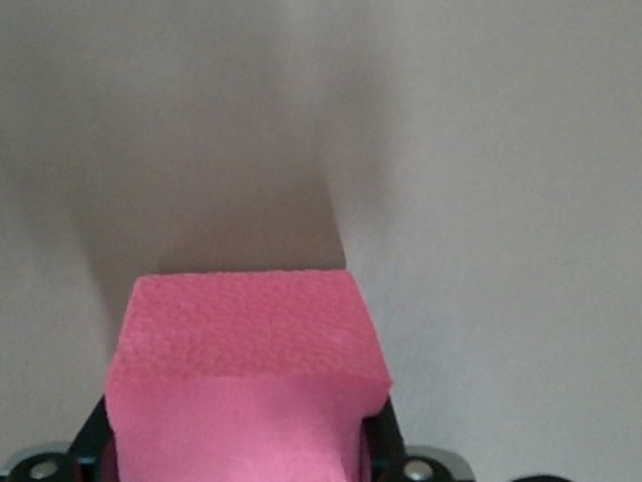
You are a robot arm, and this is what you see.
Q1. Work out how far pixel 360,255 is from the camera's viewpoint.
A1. 19.2cm.

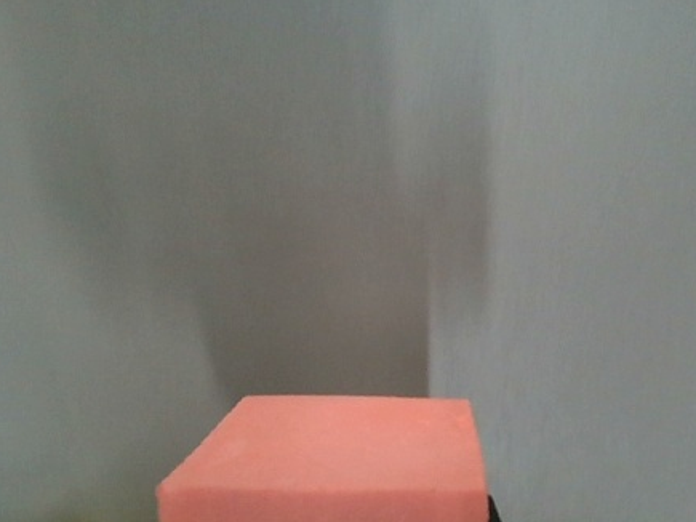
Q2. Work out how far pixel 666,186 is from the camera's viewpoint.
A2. 19.6cm.

